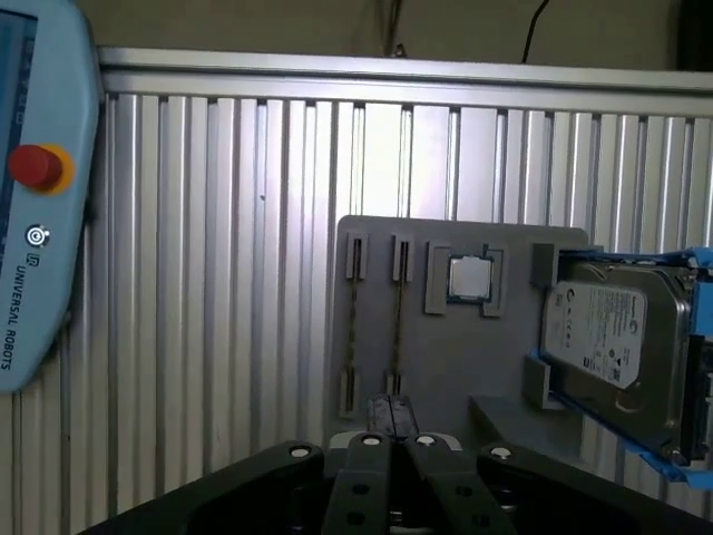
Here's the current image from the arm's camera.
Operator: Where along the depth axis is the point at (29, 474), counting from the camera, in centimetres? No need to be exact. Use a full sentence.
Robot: Measured from the camera, the point at (29, 474) is 36 cm away.
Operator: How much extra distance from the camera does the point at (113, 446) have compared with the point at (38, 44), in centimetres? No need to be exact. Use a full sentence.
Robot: The front-to-back separation from the point at (38, 44) back to the point at (113, 446) is 6 cm.
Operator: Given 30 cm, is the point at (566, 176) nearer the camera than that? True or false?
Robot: false
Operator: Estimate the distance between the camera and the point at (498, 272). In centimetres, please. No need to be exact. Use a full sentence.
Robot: The distance from the camera to the point at (498, 272) is 35 cm.
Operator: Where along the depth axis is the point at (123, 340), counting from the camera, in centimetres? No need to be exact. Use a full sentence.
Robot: The z-distance from the camera to the point at (123, 340) is 36 cm.
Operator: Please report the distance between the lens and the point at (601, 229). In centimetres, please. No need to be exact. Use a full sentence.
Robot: The distance between the camera and the point at (601, 229) comes out to 37 cm.
